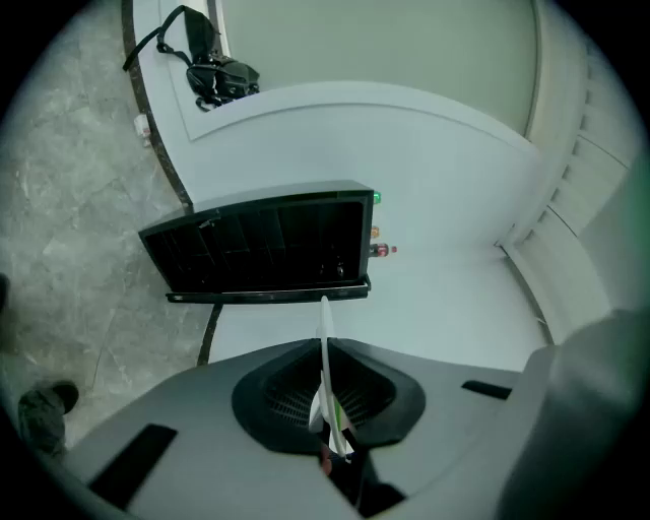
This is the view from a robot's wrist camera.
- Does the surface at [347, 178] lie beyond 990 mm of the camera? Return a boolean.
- False
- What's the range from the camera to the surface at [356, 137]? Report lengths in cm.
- Approx. 58.6 cm
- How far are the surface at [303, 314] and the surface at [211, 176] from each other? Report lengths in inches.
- Approx. 38.2 in
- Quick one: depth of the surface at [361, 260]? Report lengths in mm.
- Approx. 577 mm
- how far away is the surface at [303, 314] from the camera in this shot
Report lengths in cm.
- Approx. 95.4 cm
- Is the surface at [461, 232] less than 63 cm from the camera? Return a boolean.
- False
